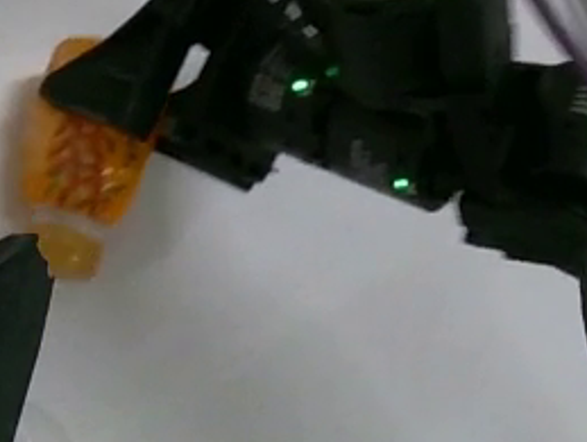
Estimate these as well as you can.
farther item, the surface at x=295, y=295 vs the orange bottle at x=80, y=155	surface at x=295, y=295
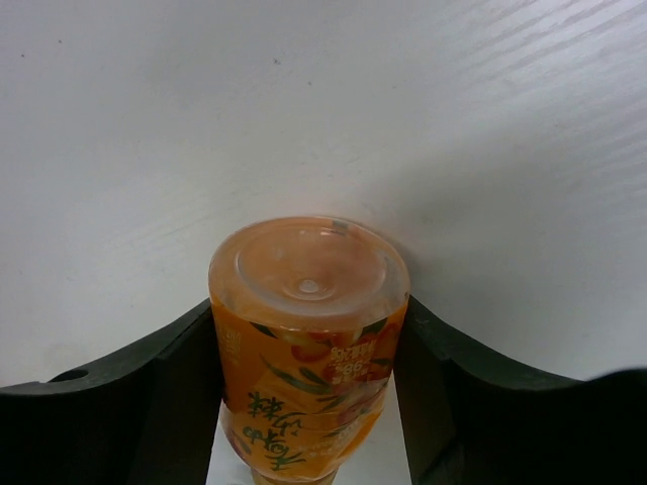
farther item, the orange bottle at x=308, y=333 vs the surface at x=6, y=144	surface at x=6, y=144
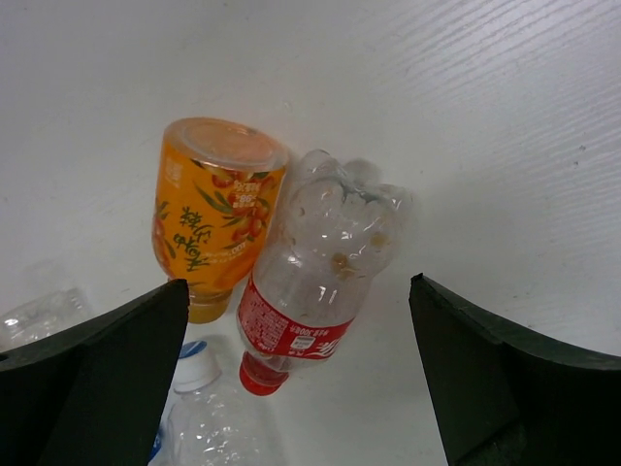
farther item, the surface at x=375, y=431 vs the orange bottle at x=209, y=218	surface at x=375, y=431
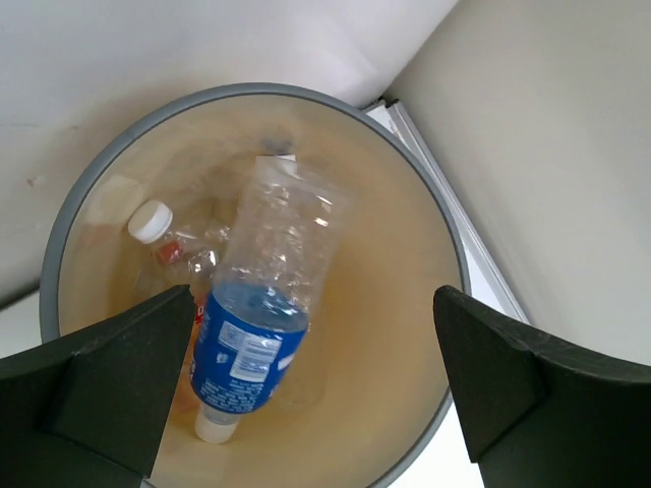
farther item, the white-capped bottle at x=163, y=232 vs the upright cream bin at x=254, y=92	white-capped bottle
